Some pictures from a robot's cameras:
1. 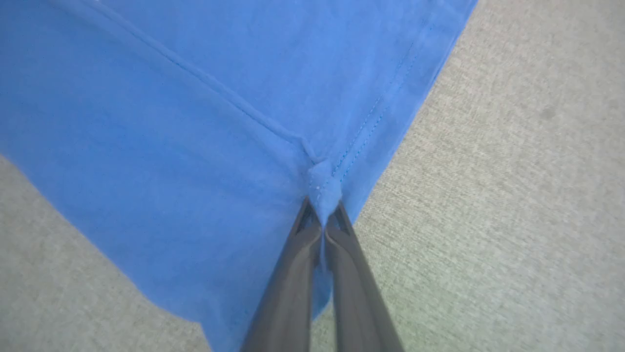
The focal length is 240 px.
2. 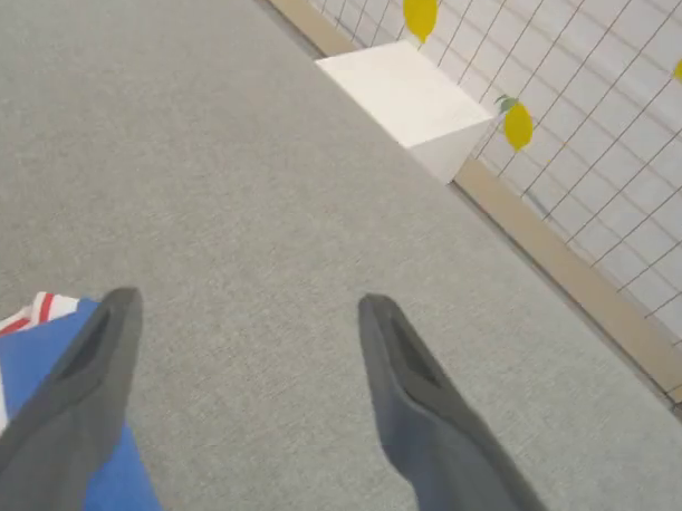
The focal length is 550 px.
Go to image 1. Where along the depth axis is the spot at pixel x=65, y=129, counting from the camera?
11.2 cm

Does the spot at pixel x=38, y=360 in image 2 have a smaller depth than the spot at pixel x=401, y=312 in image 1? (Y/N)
N

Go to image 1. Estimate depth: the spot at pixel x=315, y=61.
12.0 cm

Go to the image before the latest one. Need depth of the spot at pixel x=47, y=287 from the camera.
10.3 cm

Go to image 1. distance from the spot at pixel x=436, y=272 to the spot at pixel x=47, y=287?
17.3 cm

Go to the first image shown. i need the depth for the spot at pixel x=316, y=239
7.7 cm

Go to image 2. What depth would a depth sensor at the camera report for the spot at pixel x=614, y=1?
75.5 cm

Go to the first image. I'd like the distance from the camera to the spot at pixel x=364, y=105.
11.5 cm

